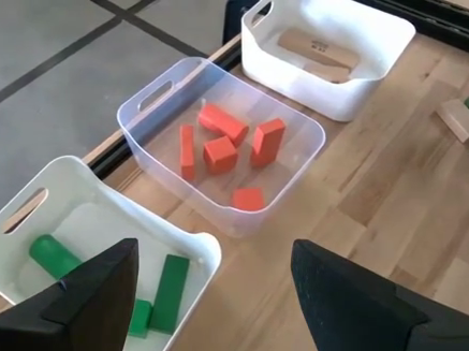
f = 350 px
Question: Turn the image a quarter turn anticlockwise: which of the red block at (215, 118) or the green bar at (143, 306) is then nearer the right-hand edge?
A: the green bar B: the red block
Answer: A

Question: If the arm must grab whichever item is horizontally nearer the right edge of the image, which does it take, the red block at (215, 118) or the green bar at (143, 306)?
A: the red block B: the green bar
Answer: A

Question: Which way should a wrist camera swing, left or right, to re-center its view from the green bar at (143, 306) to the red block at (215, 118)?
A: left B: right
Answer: B

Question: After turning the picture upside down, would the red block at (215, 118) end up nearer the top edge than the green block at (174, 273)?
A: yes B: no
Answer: B

